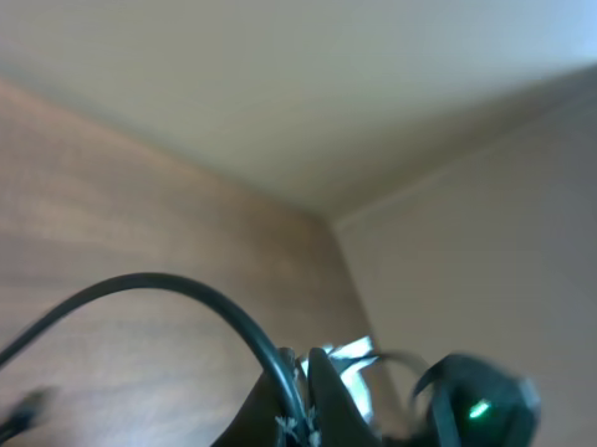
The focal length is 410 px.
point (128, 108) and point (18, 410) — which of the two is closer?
point (18, 410)

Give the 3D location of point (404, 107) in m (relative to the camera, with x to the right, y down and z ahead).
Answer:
(0.196, -0.214, 0.740)

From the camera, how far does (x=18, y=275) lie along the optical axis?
343mm

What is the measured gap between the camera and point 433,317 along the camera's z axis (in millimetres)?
958

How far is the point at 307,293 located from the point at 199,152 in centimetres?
34.2

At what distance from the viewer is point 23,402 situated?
302 mm

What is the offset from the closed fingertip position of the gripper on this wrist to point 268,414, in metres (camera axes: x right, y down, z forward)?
(-0.005, -0.004, -0.033)

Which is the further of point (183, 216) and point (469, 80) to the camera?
point (469, 80)

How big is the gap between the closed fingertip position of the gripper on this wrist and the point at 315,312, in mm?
706

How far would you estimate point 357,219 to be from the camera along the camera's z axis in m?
1.101

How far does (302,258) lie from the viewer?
2.794 feet

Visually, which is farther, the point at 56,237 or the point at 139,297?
the point at 139,297

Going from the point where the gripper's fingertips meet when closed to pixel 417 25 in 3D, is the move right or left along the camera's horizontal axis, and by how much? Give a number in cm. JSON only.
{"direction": "right", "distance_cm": 17.0}

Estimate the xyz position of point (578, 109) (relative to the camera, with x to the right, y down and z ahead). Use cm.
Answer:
(62.0, -25.2, 87.7)

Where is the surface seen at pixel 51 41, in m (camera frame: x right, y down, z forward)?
(-0.256, -0.189, 0.417)

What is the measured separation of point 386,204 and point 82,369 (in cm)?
84.7

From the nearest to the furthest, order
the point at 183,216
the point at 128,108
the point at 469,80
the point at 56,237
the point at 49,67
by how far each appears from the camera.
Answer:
1. the point at 56,237
2. the point at 49,67
3. the point at 128,108
4. the point at 183,216
5. the point at 469,80

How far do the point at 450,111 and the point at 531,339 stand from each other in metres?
0.513

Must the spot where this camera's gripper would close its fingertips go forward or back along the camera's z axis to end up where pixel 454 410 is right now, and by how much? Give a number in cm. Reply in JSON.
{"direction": "forward", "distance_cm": 18.7}

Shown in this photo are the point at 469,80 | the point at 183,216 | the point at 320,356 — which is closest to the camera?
the point at 320,356

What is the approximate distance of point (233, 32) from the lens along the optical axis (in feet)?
1.577

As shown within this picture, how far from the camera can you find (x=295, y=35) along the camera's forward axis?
0.515 meters

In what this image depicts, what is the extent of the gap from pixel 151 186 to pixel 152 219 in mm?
54

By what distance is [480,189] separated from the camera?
95.3 centimetres

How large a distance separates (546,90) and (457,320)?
546 mm

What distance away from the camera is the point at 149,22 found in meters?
0.434

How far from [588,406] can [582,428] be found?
0.150 feet
